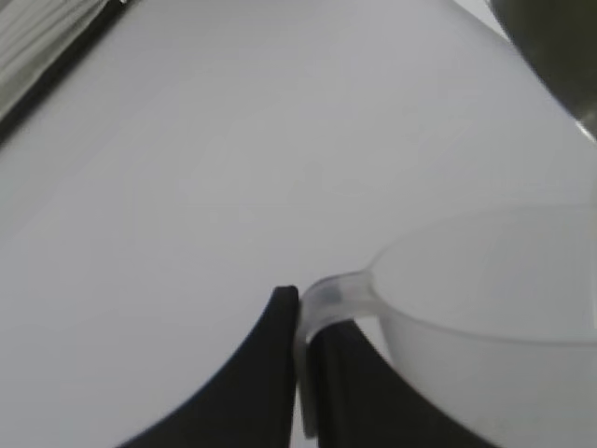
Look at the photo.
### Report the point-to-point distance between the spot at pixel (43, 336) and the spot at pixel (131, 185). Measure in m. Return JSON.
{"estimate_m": 0.174}

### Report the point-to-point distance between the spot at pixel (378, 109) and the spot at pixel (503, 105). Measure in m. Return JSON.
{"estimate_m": 0.112}

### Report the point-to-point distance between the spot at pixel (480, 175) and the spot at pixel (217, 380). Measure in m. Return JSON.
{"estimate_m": 0.383}

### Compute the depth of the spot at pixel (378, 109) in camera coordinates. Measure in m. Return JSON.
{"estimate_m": 0.469}

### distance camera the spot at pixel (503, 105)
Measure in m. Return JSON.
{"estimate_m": 0.435}

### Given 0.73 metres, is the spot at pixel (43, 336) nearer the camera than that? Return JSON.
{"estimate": true}

